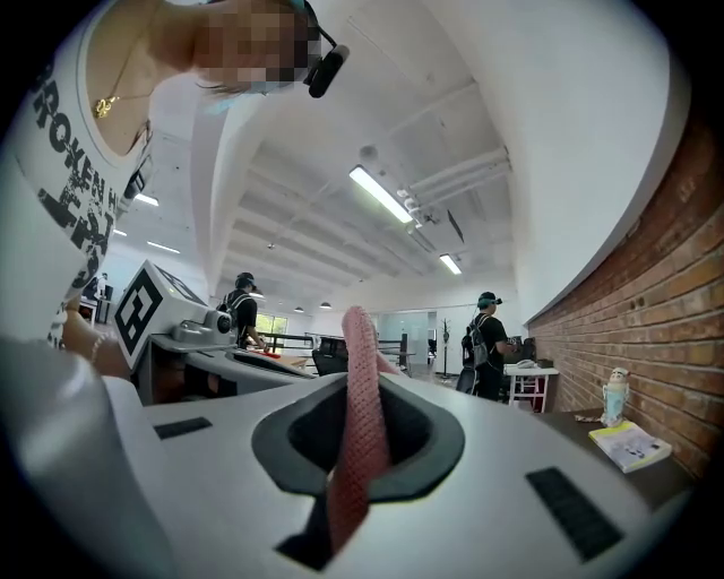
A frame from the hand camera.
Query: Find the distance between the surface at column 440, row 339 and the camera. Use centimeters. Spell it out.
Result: five hundred twelve centimetres
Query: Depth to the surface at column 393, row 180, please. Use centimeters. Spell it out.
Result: two hundred twenty-eight centimetres
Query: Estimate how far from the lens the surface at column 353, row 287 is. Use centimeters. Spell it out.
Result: six hundred sixteen centimetres
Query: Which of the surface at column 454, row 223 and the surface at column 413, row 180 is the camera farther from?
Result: the surface at column 454, row 223
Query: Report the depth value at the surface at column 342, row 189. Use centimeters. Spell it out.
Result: two hundred sixty-five centimetres
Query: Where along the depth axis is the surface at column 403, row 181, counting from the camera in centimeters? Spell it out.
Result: two hundred thirty-four centimetres
